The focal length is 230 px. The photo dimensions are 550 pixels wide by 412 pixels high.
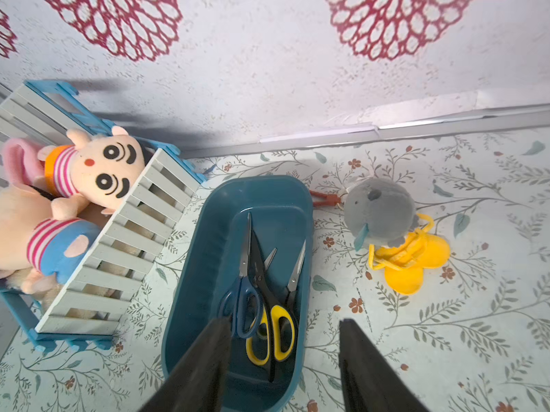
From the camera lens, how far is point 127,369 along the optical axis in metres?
0.35

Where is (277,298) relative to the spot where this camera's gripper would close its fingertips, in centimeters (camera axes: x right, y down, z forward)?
(0.0, 6.6, 21.5)

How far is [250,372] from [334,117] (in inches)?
15.27

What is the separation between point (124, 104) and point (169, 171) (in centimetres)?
19.5

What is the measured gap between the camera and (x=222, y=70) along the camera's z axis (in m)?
0.38

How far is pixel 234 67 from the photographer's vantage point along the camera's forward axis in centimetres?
37.2

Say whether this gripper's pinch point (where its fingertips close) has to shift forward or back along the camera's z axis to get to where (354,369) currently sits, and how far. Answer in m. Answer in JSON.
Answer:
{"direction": "back", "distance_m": 0.017}

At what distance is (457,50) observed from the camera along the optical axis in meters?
0.30

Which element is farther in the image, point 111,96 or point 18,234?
point 111,96

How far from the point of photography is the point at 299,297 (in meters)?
0.30

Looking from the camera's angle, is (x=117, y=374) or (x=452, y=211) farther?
(x=117, y=374)

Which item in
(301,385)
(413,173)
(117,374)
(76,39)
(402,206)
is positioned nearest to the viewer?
(402,206)

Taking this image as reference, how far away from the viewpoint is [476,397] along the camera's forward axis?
0.21 metres

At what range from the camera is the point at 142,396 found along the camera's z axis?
1.059 feet

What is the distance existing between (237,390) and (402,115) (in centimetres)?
44.3

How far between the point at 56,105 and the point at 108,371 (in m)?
0.46

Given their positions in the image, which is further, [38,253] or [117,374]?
[117,374]

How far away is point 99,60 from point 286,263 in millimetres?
444

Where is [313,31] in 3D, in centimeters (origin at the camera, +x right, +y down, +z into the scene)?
(5.4, -22.4, 31.0)

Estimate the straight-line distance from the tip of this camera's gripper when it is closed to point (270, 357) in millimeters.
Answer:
200

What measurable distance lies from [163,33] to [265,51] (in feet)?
0.50

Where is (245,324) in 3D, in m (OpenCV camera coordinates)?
(-0.038, 0.146, 0.308)

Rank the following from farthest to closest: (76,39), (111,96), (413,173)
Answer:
(111,96), (76,39), (413,173)

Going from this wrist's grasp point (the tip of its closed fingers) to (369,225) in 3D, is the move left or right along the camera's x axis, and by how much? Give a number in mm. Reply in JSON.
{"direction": "right", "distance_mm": 100}

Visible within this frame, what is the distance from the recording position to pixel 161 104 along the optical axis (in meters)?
0.46

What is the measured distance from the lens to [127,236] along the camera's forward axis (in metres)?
0.37

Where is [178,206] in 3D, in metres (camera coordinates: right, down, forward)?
(-0.179, 0.001, 0.435)
